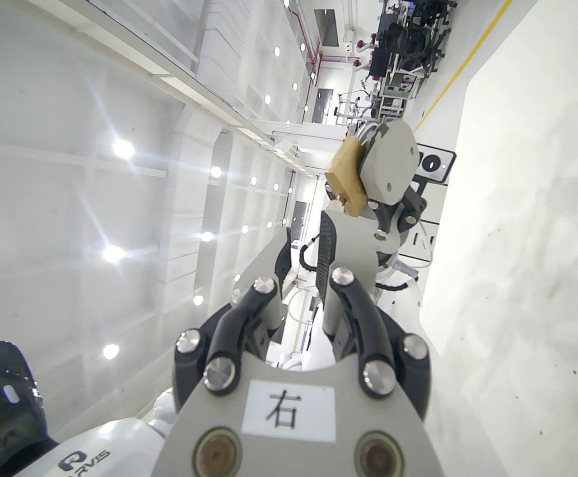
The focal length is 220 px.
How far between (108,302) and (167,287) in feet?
2.79

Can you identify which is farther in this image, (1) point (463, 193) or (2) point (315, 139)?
(2) point (315, 139)

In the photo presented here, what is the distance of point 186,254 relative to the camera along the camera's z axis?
12.559 feet

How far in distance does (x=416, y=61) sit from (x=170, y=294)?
5.93 metres

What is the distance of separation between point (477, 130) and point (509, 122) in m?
0.11

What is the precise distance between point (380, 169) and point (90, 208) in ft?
11.73

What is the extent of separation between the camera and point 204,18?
3317 millimetres

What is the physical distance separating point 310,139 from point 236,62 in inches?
86.70

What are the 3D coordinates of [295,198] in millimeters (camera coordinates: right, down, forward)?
(158, -837, 6809)

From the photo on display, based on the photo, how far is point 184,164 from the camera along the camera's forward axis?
346.2cm

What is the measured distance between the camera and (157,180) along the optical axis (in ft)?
10.81

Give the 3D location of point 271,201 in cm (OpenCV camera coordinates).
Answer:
(-58.4, -70.7, 639.5)

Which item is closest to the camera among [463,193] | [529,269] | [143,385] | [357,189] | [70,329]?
[357,189]

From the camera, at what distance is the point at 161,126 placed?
3.19 m

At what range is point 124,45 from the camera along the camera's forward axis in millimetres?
2231

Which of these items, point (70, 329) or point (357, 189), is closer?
point (357, 189)

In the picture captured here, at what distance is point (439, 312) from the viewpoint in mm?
447

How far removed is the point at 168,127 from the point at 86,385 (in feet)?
13.08

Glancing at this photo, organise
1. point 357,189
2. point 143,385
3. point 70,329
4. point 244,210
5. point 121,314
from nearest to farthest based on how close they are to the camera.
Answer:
point 357,189, point 70,329, point 121,314, point 143,385, point 244,210

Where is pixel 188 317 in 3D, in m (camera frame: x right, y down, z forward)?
(-2.030, 1.824, 4.164)

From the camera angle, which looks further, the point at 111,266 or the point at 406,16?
the point at 406,16

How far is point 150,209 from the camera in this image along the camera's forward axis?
3277mm

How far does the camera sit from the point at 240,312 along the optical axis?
7.6 cm
